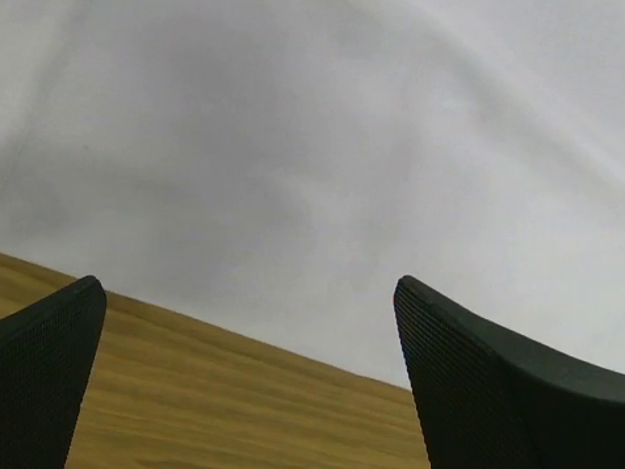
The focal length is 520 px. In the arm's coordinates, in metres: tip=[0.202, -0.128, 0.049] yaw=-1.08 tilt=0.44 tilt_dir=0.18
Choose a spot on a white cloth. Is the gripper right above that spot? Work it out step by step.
White cloth: at (244, 113)
Spot straight below the gripper: (233, 226)
Error right in the picture ≈ 0.006 m
Error up in the picture ≈ 0.040 m
Picture right, in the arm's axes = (cos(yaw), sin(yaw)) = (cos(-1.08), sin(-1.08)) = (0.471, -0.882)
Picture up, in the arm's axes = (-sin(yaw), cos(yaw)) = (0.882, 0.471)
Move = error right × picture right + error up × picture up = 0.006 × (0.471, -0.882) + 0.040 × (0.882, 0.471) = (0.038, 0.014) m
Goal = tip + move = (0.202, -0.128) + (0.038, 0.014) = (0.240, -0.114) m
Distance to move = √(0.038² + 0.014²) = 0.040 m
Lined up (within 0.02 m)? 0.040 ≥ 0.02, so no
